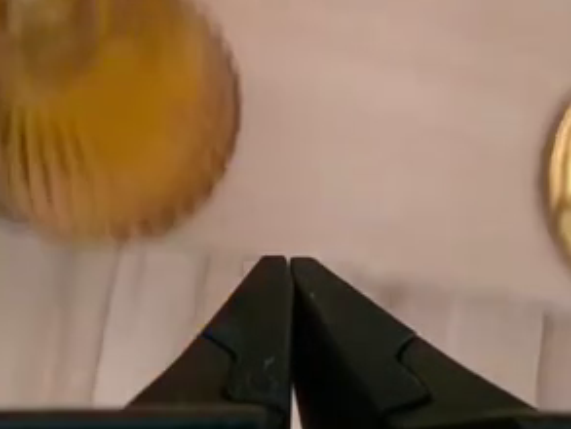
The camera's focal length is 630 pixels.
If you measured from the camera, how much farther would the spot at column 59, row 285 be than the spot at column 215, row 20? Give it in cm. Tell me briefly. by 12.8 centimetres
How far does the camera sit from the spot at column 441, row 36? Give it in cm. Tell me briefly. Estimated at 16.8 centimetres.
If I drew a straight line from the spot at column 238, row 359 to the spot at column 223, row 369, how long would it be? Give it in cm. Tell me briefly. Looks like 0.3 centimetres.
